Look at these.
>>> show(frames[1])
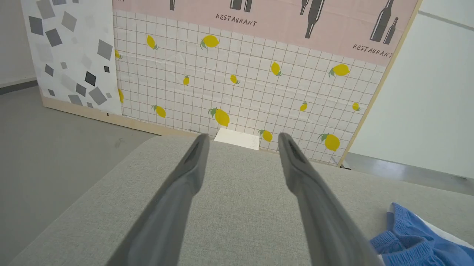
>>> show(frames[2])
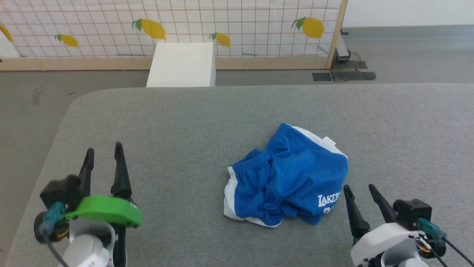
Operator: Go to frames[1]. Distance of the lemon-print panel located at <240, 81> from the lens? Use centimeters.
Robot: 86.2
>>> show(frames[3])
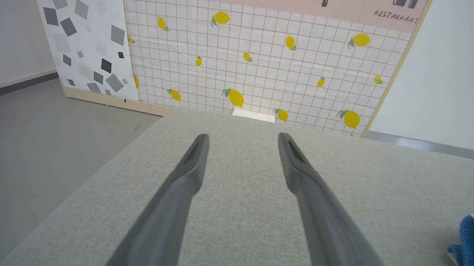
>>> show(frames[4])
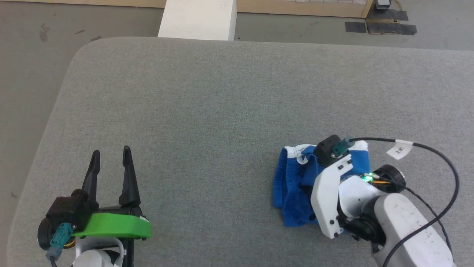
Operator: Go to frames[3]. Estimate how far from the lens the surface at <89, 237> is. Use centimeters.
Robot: 19.1
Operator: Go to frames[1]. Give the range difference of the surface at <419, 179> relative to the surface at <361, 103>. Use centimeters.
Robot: 23.0
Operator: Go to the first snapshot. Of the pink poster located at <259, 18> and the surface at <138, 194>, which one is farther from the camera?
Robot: pink poster located at <259, 18>
